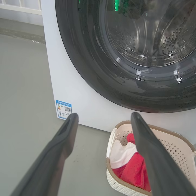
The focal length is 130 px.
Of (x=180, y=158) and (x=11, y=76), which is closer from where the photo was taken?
(x=180, y=158)

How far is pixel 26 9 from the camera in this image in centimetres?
113.9

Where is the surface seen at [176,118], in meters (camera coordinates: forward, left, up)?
(0.456, -0.279, -0.073)

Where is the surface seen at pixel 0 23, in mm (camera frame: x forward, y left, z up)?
(1179, 840, 645)

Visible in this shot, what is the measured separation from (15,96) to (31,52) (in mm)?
447

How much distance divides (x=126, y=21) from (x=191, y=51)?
19.8 cm

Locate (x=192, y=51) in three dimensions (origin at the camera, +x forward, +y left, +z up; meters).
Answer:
(0.354, -0.261, 0.127)

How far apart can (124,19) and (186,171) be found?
54.5cm

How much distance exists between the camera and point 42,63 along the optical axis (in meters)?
0.897

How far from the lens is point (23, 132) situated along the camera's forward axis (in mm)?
538

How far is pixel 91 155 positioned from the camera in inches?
20.20

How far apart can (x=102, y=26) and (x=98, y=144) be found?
0.432 metres

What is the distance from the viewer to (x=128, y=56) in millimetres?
407

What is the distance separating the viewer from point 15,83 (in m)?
0.726

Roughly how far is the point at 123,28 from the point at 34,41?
0.968m

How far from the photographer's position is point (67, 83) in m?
0.479

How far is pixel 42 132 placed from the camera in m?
0.551

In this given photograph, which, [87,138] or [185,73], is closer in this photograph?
[185,73]

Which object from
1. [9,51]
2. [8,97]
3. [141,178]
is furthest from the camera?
[9,51]

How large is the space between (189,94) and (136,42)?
214mm

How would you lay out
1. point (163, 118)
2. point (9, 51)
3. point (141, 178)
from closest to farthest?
point (141, 178) → point (163, 118) → point (9, 51)

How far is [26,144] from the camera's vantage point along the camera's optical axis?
0.505m

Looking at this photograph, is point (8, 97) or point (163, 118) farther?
point (8, 97)
